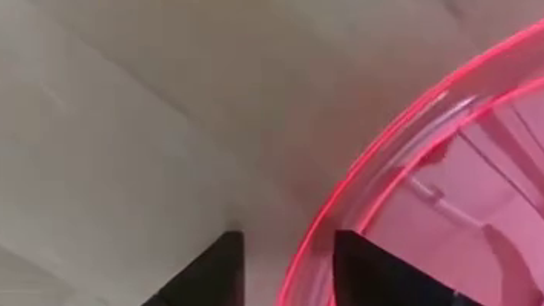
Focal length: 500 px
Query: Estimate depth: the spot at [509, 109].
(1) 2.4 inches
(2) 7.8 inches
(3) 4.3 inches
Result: (3) 4.3 inches
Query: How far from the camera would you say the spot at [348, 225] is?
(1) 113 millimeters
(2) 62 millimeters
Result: (1) 113 millimeters
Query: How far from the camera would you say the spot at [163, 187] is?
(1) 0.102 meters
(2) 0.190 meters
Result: (1) 0.102 meters
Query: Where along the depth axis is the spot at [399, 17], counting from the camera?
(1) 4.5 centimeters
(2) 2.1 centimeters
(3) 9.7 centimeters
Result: (3) 9.7 centimeters
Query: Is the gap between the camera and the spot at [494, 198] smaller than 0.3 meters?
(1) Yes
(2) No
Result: (1) Yes
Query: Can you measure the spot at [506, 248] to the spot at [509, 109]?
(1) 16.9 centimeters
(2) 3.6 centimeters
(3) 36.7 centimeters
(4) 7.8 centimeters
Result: (2) 3.6 centimeters
